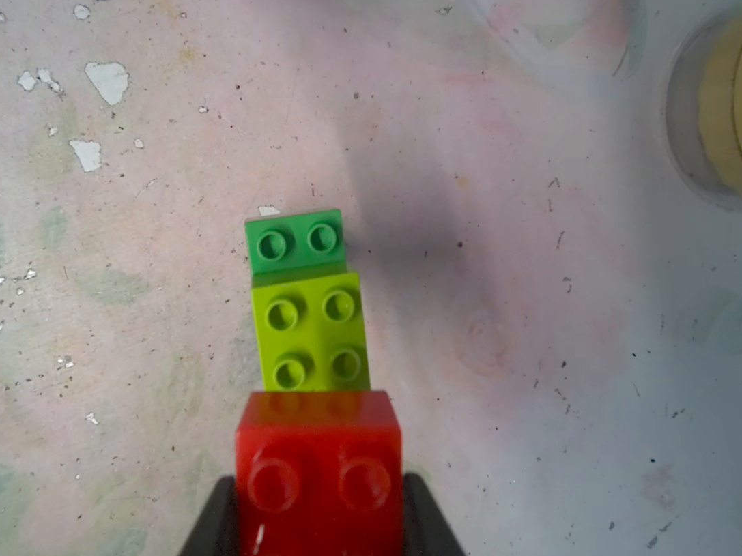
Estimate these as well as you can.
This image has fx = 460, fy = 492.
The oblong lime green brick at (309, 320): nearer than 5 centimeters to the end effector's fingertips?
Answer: yes
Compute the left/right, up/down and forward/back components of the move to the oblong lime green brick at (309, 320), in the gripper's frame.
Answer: left: 0.1 centimeters, up: 2.0 centimeters and forward: 2.7 centimeters
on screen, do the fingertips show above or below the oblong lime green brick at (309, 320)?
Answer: below
